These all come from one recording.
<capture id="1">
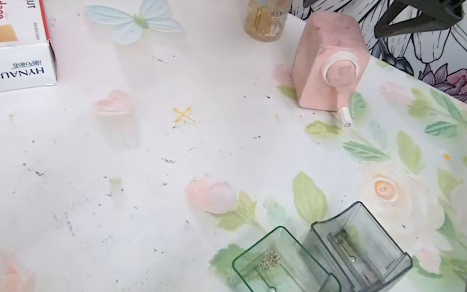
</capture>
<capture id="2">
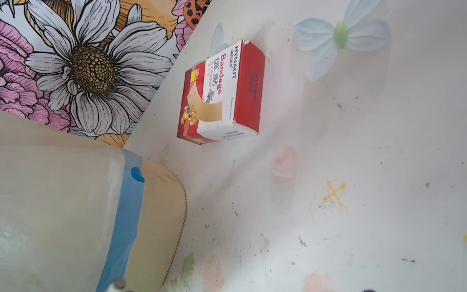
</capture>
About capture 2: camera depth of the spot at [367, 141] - 0.208 m
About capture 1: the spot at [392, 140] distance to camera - 0.402 m
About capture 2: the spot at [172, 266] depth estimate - 0.390 m
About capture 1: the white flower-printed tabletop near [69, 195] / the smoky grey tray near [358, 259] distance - 0.235 m
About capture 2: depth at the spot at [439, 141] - 0.170 m
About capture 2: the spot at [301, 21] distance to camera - 0.297 m
